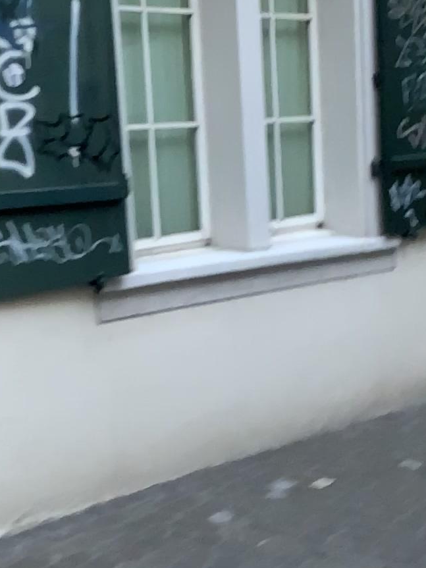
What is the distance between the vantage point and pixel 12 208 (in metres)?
3.70

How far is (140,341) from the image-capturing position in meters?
4.26

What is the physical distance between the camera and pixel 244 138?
15.3 feet

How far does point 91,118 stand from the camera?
3901 millimetres

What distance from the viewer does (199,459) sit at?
14.9 feet

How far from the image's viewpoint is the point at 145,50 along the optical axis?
4.66 meters

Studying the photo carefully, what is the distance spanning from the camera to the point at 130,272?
420 cm

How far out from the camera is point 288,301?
4925 mm

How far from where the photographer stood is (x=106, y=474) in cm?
415
